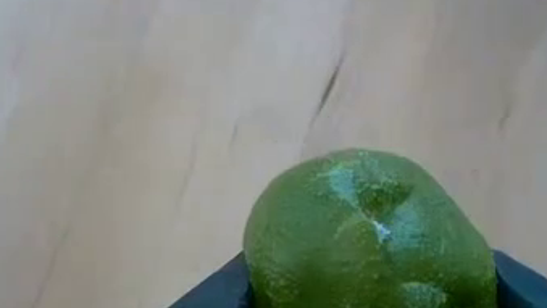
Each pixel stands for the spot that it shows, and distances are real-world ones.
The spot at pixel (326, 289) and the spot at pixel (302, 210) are 0.014m apart.
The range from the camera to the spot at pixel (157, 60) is 0.267m.
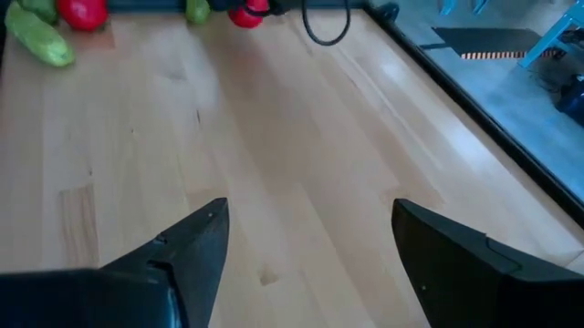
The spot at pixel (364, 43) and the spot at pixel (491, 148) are 0.334m apart.
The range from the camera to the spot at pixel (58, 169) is 0.337m.
